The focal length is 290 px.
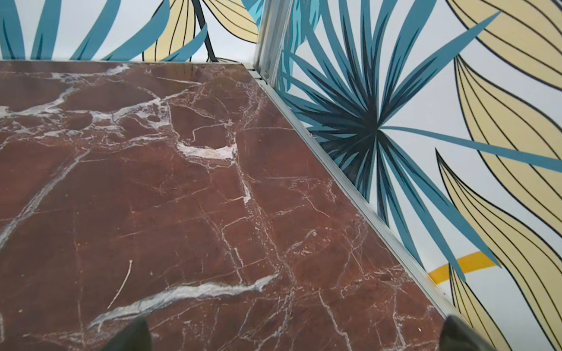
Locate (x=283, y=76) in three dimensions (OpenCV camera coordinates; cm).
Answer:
(0.6, -17.4, 53.6)

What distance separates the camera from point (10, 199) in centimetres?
23.7

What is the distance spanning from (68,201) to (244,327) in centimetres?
17.2

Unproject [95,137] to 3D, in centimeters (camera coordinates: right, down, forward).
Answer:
(-18.6, -3.6, 30.3)

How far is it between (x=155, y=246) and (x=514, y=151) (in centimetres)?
31.8

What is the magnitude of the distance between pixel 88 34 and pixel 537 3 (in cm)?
50.5

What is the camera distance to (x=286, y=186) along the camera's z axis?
1.063 feet

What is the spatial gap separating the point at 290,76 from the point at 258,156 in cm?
22.8

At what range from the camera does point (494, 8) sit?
242 millimetres

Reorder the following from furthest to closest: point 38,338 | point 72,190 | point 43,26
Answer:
1. point 43,26
2. point 72,190
3. point 38,338

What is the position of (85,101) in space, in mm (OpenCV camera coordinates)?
(-219, -78, 335)

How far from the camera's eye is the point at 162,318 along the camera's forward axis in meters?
0.207

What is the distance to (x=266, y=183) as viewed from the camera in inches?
12.56

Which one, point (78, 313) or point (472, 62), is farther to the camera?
point (472, 62)

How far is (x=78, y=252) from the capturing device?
8.74 inches

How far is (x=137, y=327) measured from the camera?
0.302ft

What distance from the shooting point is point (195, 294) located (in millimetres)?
223

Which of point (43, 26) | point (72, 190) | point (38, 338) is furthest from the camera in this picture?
point (43, 26)

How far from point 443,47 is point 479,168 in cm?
12.0

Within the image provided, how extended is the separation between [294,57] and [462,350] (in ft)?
1.583

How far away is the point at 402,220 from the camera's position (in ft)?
1.214

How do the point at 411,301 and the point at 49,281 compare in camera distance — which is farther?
the point at 411,301

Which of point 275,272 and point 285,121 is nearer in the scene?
point 275,272
